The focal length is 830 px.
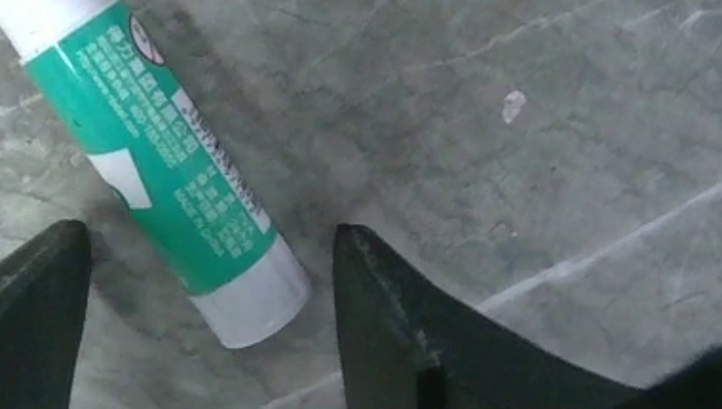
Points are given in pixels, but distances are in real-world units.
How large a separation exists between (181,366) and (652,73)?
0.103 m

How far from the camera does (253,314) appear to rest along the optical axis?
14.3 cm

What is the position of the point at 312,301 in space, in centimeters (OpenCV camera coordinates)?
(-1.0, 1.8, 16.0)

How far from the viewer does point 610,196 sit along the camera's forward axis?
162 millimetres

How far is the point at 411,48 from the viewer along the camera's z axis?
147mm

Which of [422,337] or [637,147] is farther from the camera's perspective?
[637,147]

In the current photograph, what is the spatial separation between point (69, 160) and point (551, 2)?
91mm

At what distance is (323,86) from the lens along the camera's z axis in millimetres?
147

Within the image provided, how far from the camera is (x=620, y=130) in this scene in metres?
0.158

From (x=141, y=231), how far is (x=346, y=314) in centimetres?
4.9

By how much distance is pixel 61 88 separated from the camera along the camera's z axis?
124 mm

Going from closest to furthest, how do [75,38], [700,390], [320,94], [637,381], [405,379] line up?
1. [700,390]
2. [405,379]
3. [75,38]
4. [320,94]
5. [637,381]

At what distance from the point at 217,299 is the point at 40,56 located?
0.164ft

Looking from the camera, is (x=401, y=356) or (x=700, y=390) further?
(x=401, y=356)

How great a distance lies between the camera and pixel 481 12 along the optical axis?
147 mm

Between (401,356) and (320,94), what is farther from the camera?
(320,94)

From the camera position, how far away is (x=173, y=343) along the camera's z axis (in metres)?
0.159

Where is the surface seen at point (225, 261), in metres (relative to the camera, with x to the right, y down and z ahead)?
(-0.023, 0.009, 0.137)

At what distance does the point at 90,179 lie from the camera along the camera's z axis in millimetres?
146

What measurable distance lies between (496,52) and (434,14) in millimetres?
13

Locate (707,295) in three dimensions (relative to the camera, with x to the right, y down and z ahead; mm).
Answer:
(66, 17, 172)

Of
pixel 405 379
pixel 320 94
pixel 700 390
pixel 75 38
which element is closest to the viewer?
pixel 700 390

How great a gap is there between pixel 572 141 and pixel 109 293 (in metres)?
0.091
